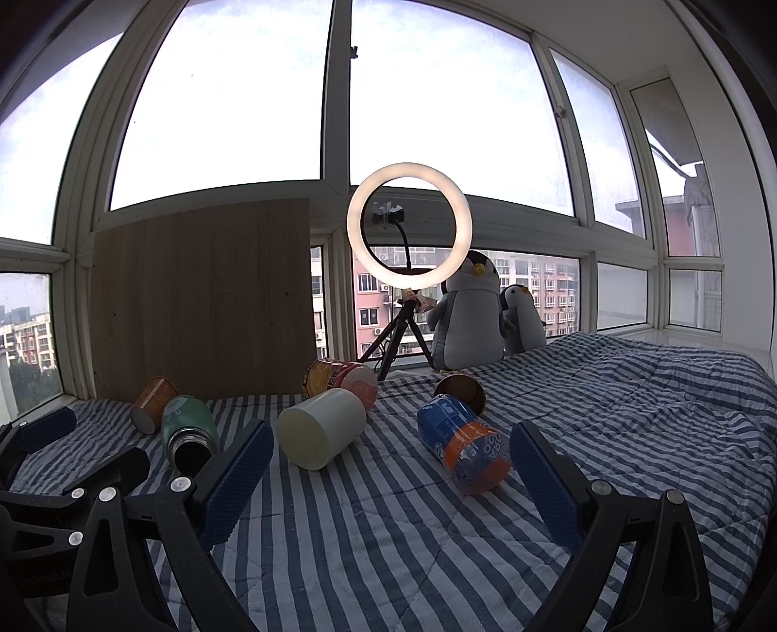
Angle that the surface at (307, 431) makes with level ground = 86 degrees
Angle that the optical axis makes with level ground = 6 degrees
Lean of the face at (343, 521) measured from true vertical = 90 degrees
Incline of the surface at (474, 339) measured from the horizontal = 78 degrees
